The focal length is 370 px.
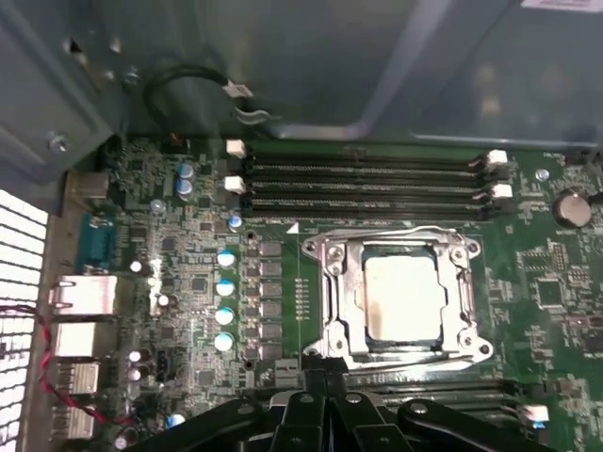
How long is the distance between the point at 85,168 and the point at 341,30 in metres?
0.140

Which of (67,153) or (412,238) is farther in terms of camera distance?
(412,238)

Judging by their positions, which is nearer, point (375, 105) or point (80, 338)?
point (80, 338)

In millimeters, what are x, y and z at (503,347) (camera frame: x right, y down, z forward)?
(113, 65, 206)

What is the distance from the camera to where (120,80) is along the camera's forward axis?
15.7 centimetres

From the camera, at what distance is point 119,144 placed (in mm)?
208

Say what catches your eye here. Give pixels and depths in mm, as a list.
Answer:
- cpu [404, 299]: 197 mm

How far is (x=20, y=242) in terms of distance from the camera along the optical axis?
140mm

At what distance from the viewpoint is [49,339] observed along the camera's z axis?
154 mm

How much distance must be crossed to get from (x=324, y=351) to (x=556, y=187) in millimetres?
178

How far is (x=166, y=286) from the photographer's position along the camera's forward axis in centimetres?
19.3

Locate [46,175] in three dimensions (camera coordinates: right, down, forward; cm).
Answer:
(-9.9, -2.1, 14.3)

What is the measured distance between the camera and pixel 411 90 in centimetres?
17.6

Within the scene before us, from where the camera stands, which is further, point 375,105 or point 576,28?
point 375,105

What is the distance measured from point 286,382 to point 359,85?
5.96 inches

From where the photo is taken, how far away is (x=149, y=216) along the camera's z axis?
0.201 metres

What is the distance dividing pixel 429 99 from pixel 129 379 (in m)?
0.200

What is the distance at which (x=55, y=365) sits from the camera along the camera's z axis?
0.160 meters
